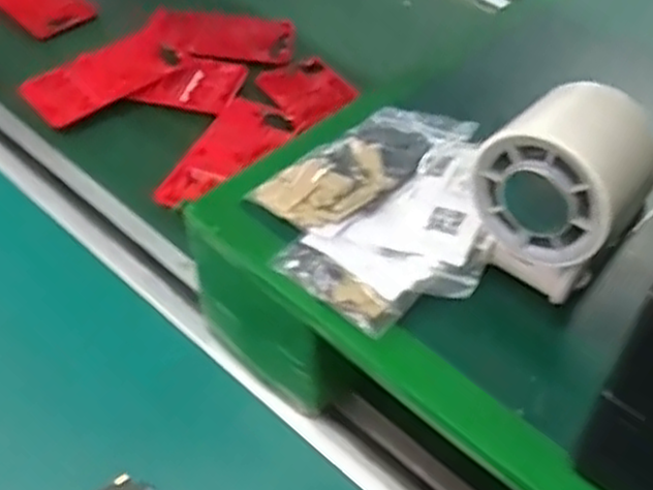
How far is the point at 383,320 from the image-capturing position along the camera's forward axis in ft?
1.13

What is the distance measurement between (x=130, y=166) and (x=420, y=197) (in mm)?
296

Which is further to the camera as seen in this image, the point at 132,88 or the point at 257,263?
the point at 132,88

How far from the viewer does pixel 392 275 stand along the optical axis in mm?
358

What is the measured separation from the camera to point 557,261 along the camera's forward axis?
0.32m

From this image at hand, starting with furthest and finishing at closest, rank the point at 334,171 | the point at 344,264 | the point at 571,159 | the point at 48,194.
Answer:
the point at 48,194 → the point at 334,171 → the point at 344,264 → the point at 571,159

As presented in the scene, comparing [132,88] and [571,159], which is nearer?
[571,159]

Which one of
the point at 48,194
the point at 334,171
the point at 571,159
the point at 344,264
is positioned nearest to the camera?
the point at 571,159

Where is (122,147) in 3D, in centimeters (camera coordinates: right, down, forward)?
(-15.5, -7.4, 60.4)

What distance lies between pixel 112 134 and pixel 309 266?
0.30m

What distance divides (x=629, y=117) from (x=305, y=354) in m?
0.19

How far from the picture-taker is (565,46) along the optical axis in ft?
1.82

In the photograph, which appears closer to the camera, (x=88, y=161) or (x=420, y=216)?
(x=420, y=216)

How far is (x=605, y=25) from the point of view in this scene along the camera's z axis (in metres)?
0.55

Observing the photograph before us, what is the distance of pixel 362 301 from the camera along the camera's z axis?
35.2cm

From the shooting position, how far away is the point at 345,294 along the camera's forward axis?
0.36 meters

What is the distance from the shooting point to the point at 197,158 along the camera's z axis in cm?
57.0

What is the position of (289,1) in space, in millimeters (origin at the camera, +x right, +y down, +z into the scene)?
(-43, -288, 935)

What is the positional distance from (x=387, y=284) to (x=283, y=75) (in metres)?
0.33

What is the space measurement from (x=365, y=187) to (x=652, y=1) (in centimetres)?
31.0

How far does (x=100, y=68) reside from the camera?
24.27 inches

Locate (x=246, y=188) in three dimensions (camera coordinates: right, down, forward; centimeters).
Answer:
(-4.2, -2.9, 41.1)

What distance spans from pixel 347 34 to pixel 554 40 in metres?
0.48
